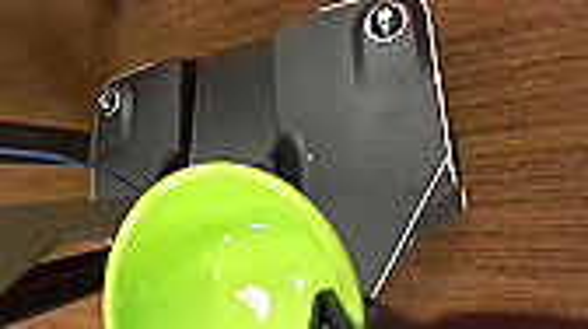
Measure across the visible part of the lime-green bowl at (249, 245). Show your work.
True size ≈ 10.5 cm
Endpoints: (113, 245), (341, 245)
Apparent size = 341 − 113 = 228 px
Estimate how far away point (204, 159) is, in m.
0.565
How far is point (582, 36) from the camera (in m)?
0.491
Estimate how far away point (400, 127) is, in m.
0.408
